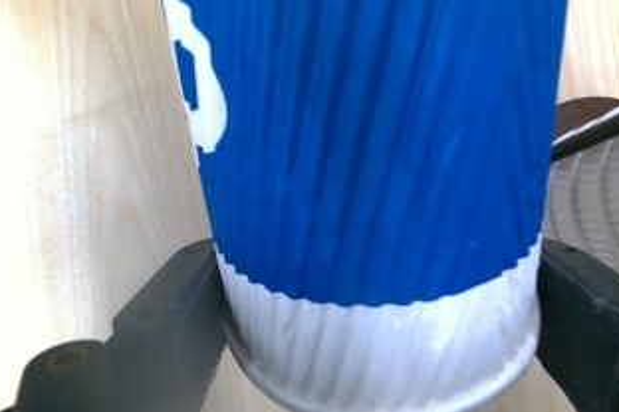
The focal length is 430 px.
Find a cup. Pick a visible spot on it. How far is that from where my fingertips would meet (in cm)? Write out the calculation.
Where the fingertips would meet: pixel (368, 270), depth ≈ 11.2 cm
Cup: pixel (375, 199), depth ≈ 5.7 cm
Ahead = object depth - fingertip depth = 5.7 - 11.2 = -5.5 cm
Right of the fingertips ≈ -0.3 cm
Down from the fingertips ≈ -1.3 cm
Total distance = √(ahead² + right² + down²) = √((-5.5)² + (-0.3)² + (-1.3)²) = 5.7 cm
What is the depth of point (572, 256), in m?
0.09
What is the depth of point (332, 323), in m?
0.07
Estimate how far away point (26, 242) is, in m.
0.18
